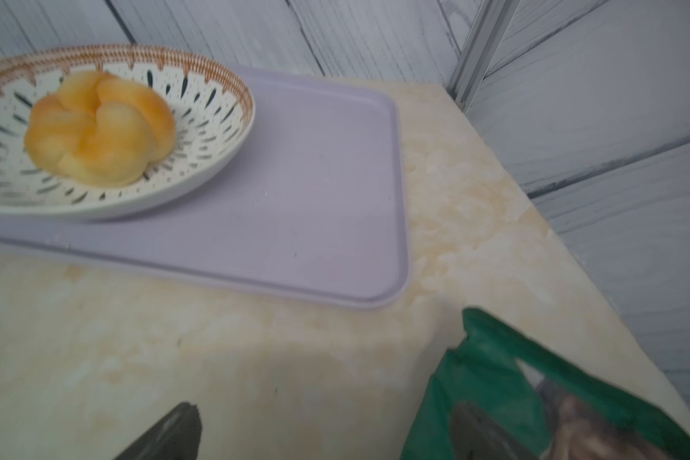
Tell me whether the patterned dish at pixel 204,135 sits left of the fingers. yes
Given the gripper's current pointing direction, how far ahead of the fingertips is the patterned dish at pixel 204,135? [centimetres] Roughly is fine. 17cm
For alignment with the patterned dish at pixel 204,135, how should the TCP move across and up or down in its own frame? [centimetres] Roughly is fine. left 10cm, then up 7cm
